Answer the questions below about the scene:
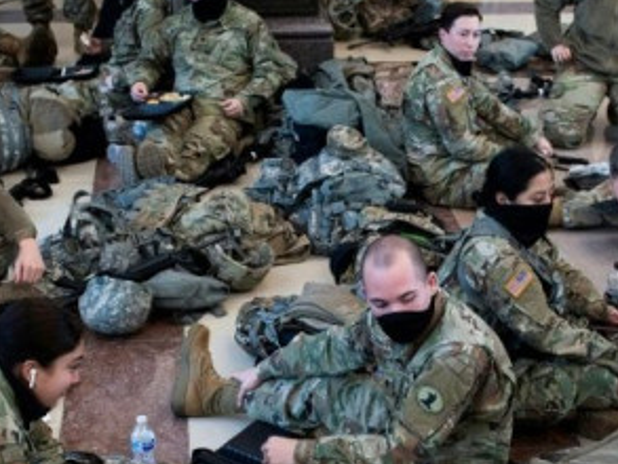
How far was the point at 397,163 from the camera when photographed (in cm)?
621

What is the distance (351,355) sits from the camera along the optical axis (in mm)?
3765

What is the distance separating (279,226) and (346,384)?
1.89 metres

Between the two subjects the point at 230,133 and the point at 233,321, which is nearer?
the point at 233,321

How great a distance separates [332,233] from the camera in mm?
5586

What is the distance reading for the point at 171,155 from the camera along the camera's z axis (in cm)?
623

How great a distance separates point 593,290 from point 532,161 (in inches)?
36.8

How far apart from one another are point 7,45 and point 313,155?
3085 millimetres

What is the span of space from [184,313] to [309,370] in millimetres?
1207

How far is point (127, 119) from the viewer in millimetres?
6565

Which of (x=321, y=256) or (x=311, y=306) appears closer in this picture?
(x=311, y=306)

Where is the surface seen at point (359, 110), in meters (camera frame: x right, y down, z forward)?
(0.25, -0.62, 6.32)

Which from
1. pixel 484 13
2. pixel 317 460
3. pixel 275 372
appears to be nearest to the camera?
pixel 317 460

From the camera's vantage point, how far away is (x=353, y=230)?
547cm

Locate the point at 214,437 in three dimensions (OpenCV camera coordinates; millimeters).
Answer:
(-333, 724, 4164)

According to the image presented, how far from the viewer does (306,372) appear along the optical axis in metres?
3.93

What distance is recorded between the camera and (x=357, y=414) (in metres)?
3.73

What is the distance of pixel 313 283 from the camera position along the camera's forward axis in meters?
4.93

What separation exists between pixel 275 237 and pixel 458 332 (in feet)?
7.44

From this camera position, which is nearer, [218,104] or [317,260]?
[317,260]

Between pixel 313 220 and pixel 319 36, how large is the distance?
102 inches

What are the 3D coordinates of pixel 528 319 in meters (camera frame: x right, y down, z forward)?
(0.70, 0.29, 3.94)

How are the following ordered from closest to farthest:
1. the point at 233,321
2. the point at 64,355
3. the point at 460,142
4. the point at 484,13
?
the point at 64,355 < the point at 233,321 < the point at 460,142 < the point at 484,13
